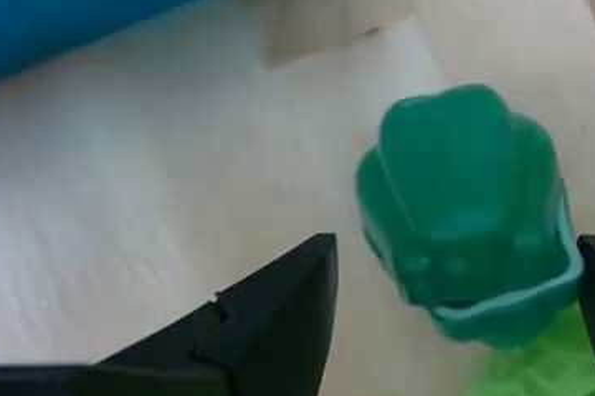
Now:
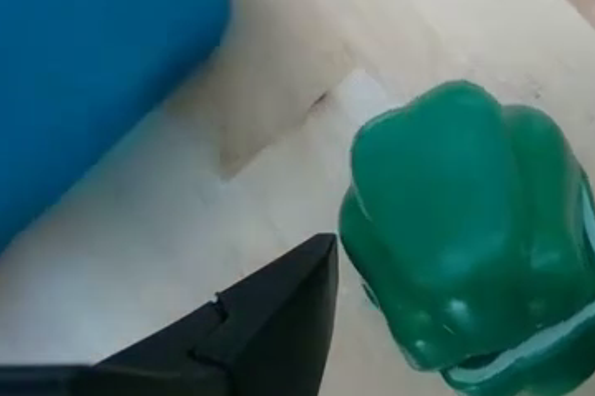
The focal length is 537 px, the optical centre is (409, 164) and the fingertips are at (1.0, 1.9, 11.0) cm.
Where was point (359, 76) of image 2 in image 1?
[409, 25]
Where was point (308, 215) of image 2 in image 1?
[331, 131]
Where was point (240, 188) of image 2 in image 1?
[277, 81]
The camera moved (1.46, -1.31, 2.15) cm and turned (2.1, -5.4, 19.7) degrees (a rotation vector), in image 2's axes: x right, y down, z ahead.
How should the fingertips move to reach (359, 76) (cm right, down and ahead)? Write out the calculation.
Same point in image 1: (409, 25)
Lens distortion: small
With the camera's turn undone = (409, 25) rotated by (-2.1, 5.4, -19.7) degrees = (415, 45)
Parallax in x = 415 - 359 = 56 px
Pixels from centre = 415 - 409 = 6 px
Depth = (focal length · move right - pixels from centre · move ahead) / parallax = (537 · 1.46 - 6 · 2.15) / 56 = (784.02 - 12.9) / 56 = 771.12 / 56 = 13.8 cm
Right of the camera = (x - centre x) · depth / focal length = (359 - 409) · 13.8 / 537 = -1.3 cm
Down from the camera = (y - centre y) · depth / focal length = (76 - 164) · 13.8 / 537 = -2.3 cm
From the fingertips = (right, down, depth) - fingertips = (-1.3, -2.3, 13.8) - (1.0, 1.9, 11.0) = (-2.3, -4.2, 2.8) cm
Is that point where the fingertips would close? no
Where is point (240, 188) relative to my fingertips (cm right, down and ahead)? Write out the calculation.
Same point in image 1: (277, 81)
Lens distortion: small
With the camera's turn undone = (277, 81) rotated by (-2.1, 5.4, -19.7) degrees = (313, 142)
Parallax in x = 313 - 240 = 73 px
Pixels from centre = 313 - 409 = -96 px
Depth = (focal length · move right - pixels from centre · move ahead) / parallax = (537 · 1.46 - (-96) · 2.15) / 73 = (784.02 - (-206.4)) / 73 = 990.42 / 73 = 13.6 cm
Right of the camera = (x - centre x) · depth / focal length = (240 - 409) · 13.6 / 537 = -4.3 cm
Down from the camera = (y - centre y) · depth / focal length = (188 - 164) · 13.6 / 537 = 0.6 cm
From the fingertips = (right, down, depth) - fingertips = (-4.3, 0.6, 13.6) - (1.0, 1.9, 11.0) = (-5.3, -1.3, 2.6) cm
Is that point where the fingertips would close? no
